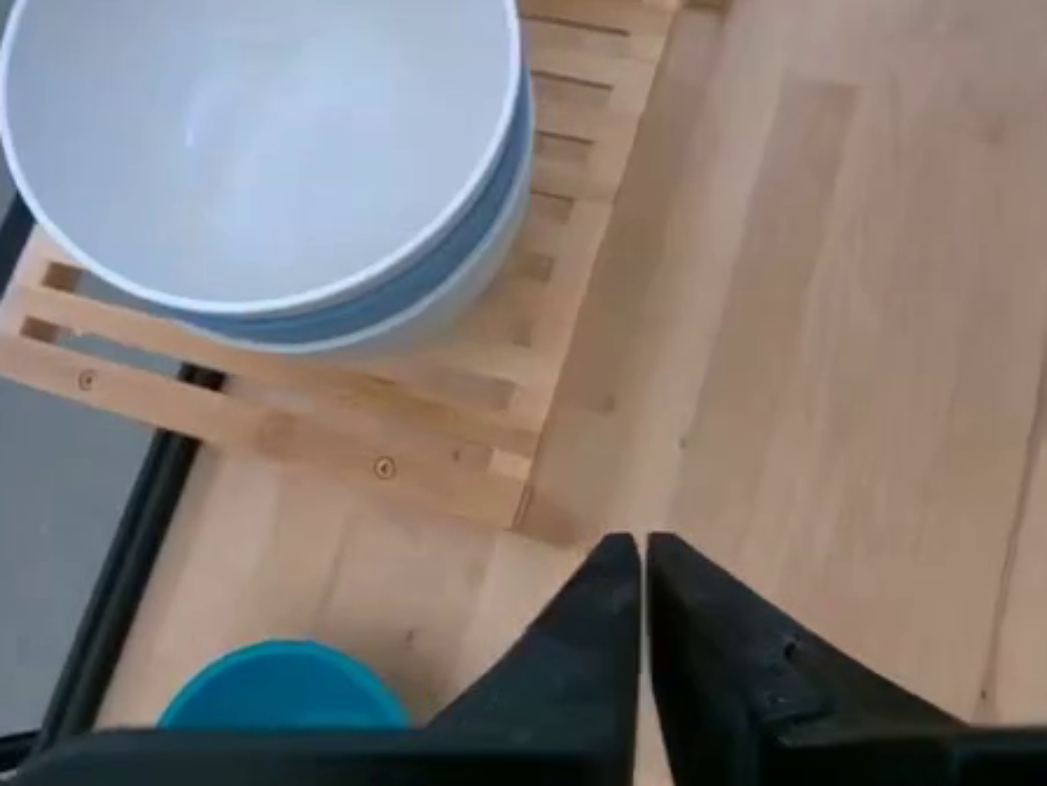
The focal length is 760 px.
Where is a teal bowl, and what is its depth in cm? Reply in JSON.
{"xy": [281, 688], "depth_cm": 41.1}
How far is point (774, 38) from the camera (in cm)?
50.0
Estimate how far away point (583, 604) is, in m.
0.077
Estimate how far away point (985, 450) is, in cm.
43.2
